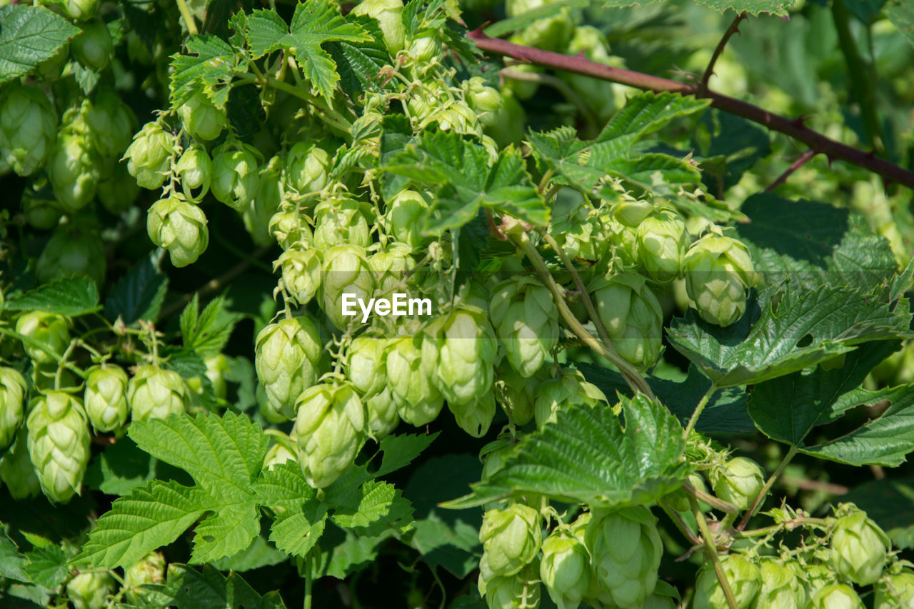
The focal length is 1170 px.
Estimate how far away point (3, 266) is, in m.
0.47
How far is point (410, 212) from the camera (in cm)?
34.5
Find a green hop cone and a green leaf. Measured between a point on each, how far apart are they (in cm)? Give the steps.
Green hop cone: at (58, 445), depth ≈ 40.9 cm
Green leaf: at (594, 458), depth ≈ 33.2 cm
Difference across the image ≈ 17.9 cm
Depth difference = 40.9 - 33.2 = 7.7 cm
Total distance = √(difference across the image² + depth difference²) = √(17.9² + 7.7²) = 19.5 cm
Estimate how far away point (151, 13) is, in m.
0.45
